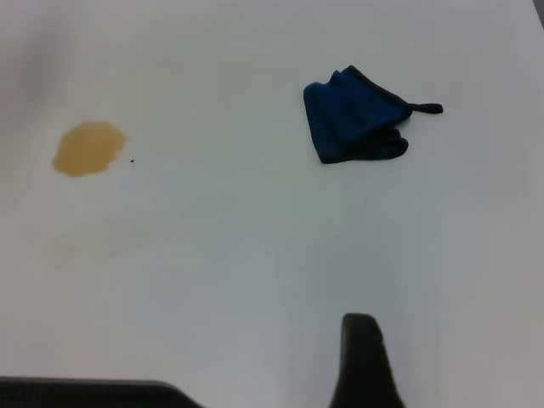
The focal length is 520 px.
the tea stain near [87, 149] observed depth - 24 inches.
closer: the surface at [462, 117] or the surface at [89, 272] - The surface at [89, 272].
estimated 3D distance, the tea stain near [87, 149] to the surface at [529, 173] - 20 inches.
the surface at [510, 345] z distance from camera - 18 inches.
